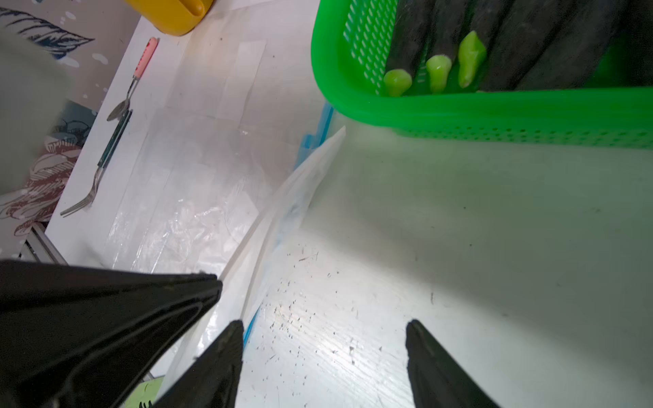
Find the depth of the fork located at (114,139). Answer in centimetres. Reply in plain English.
Answer:
Relative to the camera, the fork located at (114,139) sits at a depth of 44 centimeters.
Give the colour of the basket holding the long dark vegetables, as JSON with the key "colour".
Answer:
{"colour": "green"}
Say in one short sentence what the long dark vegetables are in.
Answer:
The long dark vegetables are in a green plastic basket.
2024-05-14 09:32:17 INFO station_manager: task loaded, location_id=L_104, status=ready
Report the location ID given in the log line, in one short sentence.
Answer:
The location ID is L_104.
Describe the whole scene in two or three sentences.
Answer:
A black gripper reaches over a white surface, with clear plastic that has blue parts near its jaws. A green basket of long dark vegetables with pale green ends sits at the upper right. At the upper left are a fork, a spoon and part of a yellow object, with patterned fabric beyond the edge of the surface.
